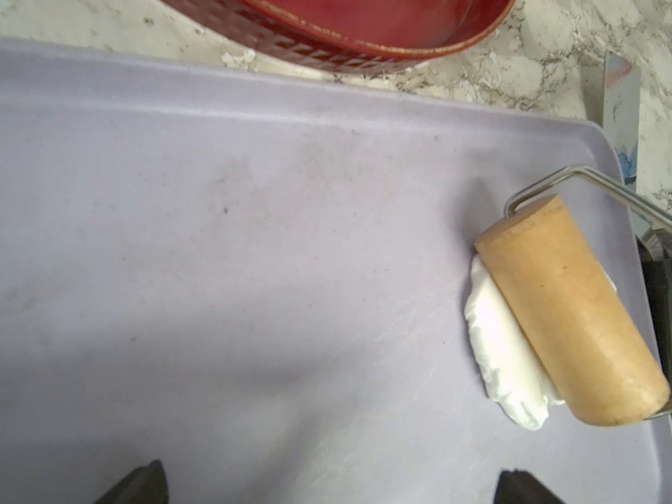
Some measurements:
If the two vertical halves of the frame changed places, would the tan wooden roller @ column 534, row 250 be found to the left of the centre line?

yes

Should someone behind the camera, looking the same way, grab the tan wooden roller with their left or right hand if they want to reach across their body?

left

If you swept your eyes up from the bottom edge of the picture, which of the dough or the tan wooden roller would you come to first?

the dough

